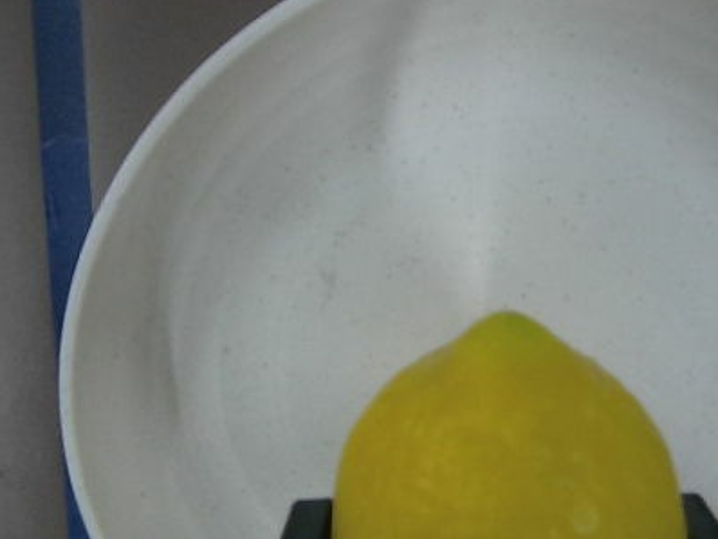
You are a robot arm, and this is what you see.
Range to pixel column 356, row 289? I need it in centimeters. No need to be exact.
Roughly 19 cm.
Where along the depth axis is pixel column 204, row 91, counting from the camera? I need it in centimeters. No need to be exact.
The depth is 16 cm.
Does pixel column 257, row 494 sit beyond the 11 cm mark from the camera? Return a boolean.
True
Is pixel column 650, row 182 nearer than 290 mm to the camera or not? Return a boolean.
True
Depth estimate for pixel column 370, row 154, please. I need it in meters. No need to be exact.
Pixel column 370, row 154 sits about 0.18 m away.
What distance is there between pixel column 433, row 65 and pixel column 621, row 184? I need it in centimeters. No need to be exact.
Estimated: 5 cm.
